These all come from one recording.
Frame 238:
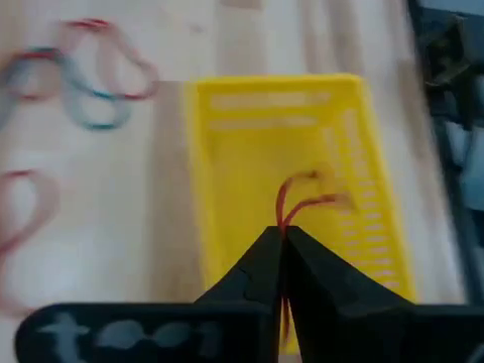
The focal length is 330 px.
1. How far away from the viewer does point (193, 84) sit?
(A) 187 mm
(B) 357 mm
A
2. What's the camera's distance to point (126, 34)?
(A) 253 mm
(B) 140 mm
A
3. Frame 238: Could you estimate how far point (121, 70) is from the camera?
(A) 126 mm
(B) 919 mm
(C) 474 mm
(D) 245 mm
D
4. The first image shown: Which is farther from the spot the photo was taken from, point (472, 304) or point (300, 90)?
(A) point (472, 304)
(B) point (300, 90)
A
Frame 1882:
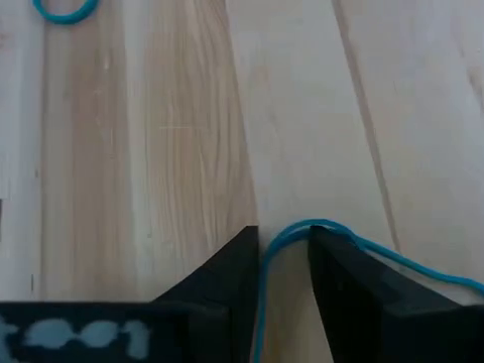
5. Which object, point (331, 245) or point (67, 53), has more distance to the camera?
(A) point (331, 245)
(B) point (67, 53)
B
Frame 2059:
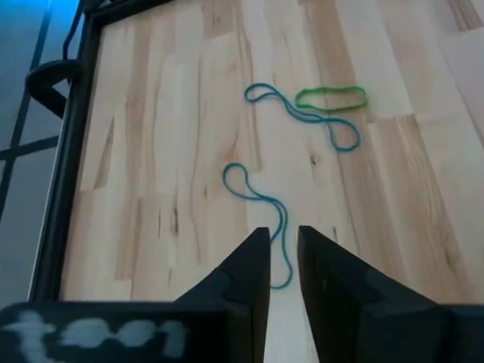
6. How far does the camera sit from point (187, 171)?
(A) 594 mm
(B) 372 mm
B
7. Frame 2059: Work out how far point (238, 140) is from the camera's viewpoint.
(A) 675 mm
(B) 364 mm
B
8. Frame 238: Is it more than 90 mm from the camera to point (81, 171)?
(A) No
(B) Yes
B
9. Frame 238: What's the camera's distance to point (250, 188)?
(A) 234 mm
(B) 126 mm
A
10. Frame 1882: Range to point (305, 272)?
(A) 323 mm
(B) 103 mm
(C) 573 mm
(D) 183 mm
B
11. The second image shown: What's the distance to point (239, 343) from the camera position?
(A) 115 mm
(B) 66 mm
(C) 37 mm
B
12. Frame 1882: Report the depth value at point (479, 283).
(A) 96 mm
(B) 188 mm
A
